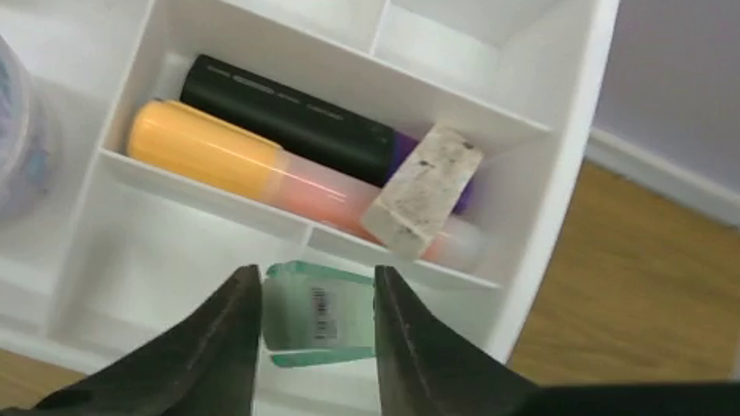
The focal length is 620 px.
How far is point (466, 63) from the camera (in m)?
0.24
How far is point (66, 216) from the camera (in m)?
0.20
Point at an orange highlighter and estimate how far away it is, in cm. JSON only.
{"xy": [177, 139], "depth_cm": 17.7}
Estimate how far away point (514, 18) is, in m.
0.23
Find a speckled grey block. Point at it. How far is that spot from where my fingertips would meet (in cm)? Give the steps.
Where the fingertips would meet: at (315, 280), depth ≈ 14.9 cm
Speckled grey block: at (411, 207), depth ≈ 18.0 cm
Forward = object depth - fingertip depth = 18.0 - 14.9 = 3.1 cm
Right of the fingertips ≈ 2.7 cm
Down from the fingertips ≈ -1.7 cm
Straight-line distance = √(forward² + right² + down²) = √(3.1² + 2.7² + (-1.7)²) = 4.4 cm
